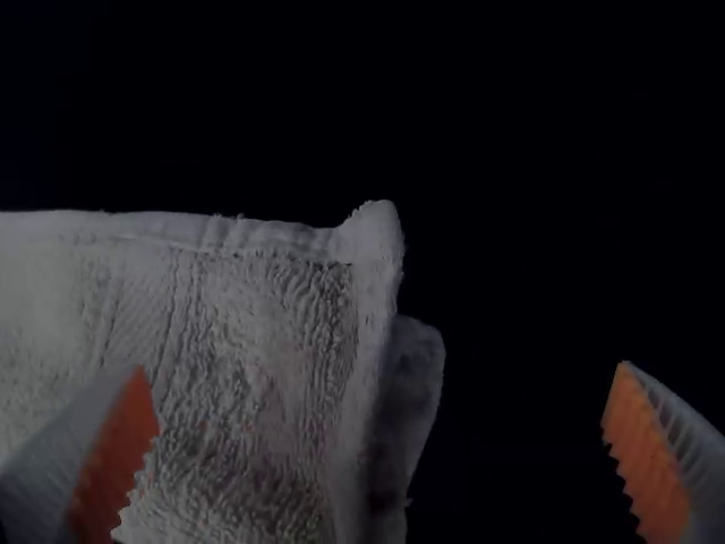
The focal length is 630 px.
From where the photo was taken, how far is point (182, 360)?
0.187 m

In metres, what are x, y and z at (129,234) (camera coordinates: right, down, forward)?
(-0.083, -0.017, 0.201)

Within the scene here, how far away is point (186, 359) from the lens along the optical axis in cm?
18.7

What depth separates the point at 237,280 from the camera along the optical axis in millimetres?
186

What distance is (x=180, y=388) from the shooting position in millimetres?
185

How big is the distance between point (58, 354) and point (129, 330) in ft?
0.116

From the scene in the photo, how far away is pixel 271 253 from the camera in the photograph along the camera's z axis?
0.611 feet

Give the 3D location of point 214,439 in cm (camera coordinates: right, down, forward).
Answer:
(-4.7, 4.7, 18.1)

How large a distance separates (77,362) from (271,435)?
7.8 cm

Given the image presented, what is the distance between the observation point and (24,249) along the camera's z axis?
0.213 metres

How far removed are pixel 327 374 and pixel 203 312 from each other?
4.4 centimetres

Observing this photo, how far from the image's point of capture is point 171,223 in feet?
0.654

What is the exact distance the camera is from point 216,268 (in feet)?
0.619

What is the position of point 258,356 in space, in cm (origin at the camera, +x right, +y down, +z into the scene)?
(-3.3, 2.1, 18.2)

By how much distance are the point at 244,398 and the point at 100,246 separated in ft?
0.256

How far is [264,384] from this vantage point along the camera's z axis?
18.1 centimetres

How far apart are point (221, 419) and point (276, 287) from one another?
1.73 inches

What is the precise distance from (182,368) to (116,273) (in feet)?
0.143
